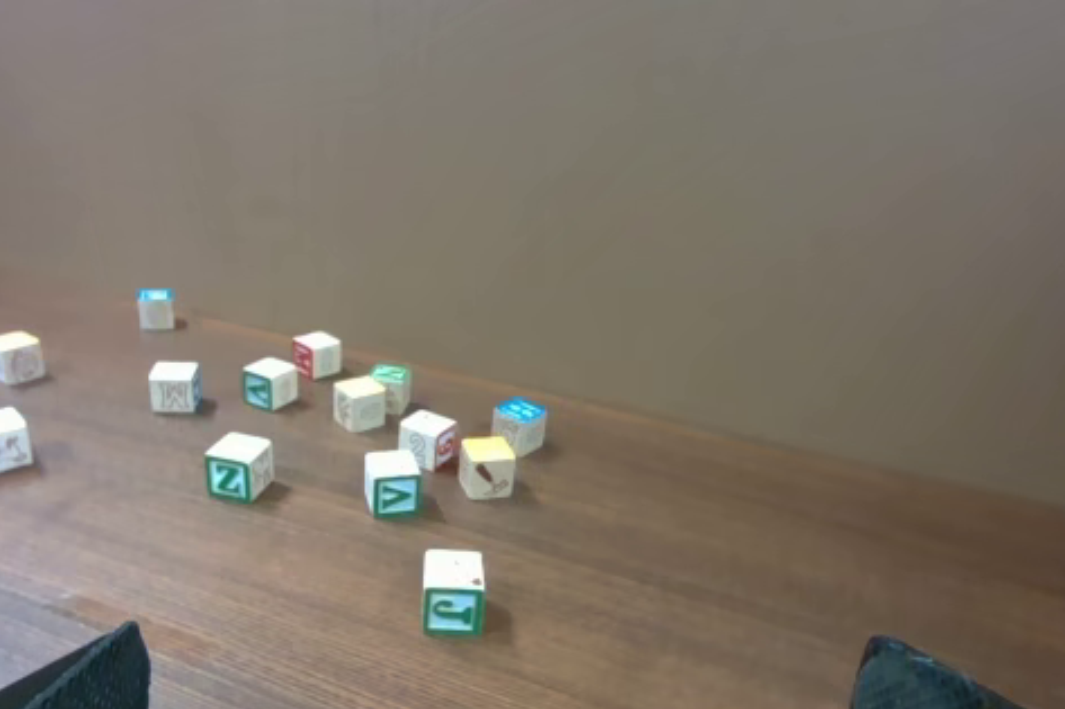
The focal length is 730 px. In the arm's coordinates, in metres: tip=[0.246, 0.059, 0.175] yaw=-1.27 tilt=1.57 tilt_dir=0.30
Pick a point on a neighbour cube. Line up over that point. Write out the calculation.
Neighbour cube: at (390, 469)
Where the gripper would land: below the picture
Error right in the picture ≈ -0.052 m
Error up in the picture ≈ 0.316 m
Picture right, in the arm's axes = (cos(yaw), sin(yaw)) = (cos(-1.27), sin(-1.27)) = (0.296, -0.955)
Picture up, in the arm's axes = (-sin(yaw), cos(yaw)) = (0.955, 0.296)
Move = error right × picture right + error up × picture up = -0.052 × (0.296, -0.955) + 0.316 × (0.955, 0.296) = (0.286, 0.143) m
Target = tip + move = (0.246, 0.059) + (0.286, 0.143) = (0.532, 0.202) m
Length of the move = √(0.286² + 0.143²) = 0.320 m
Lined up already (within 0.02 m)? 0.320 ≥ 0.02, so no
